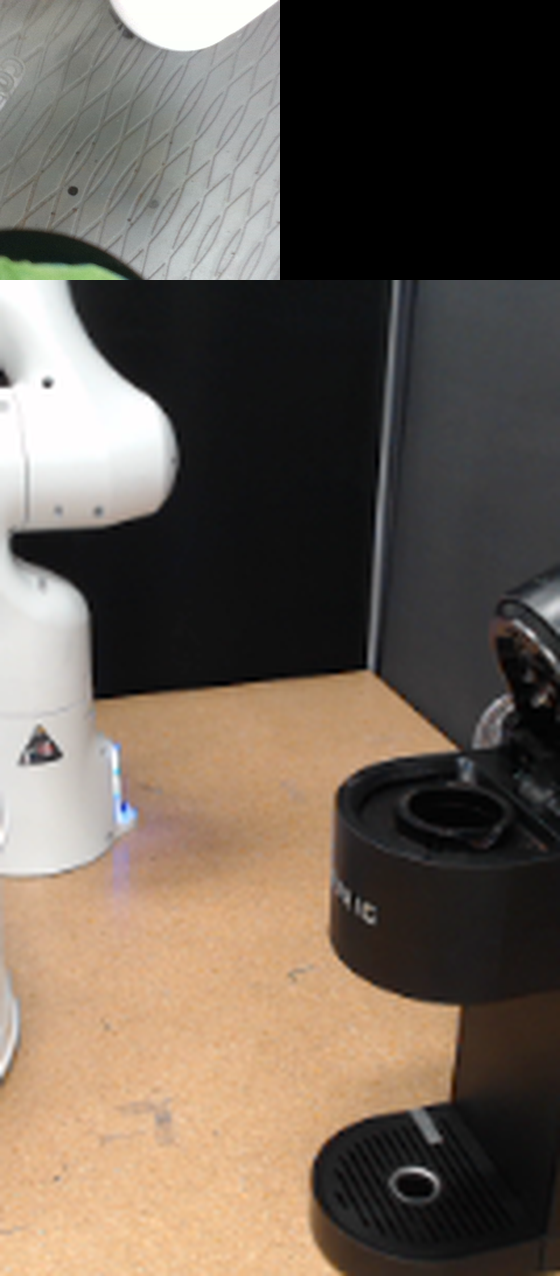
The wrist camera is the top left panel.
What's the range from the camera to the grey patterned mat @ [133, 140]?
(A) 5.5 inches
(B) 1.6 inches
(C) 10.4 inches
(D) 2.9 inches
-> (A)
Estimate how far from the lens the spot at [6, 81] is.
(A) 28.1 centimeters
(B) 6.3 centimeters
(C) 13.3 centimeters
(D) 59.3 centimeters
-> (C)
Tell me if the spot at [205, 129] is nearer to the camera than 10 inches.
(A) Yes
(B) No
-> (A)
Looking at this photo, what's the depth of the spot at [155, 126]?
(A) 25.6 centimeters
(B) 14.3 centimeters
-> (B)
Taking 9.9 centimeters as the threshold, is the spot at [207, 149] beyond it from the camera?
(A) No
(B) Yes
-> (B)
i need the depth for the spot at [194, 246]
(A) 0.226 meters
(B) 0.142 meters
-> (B)
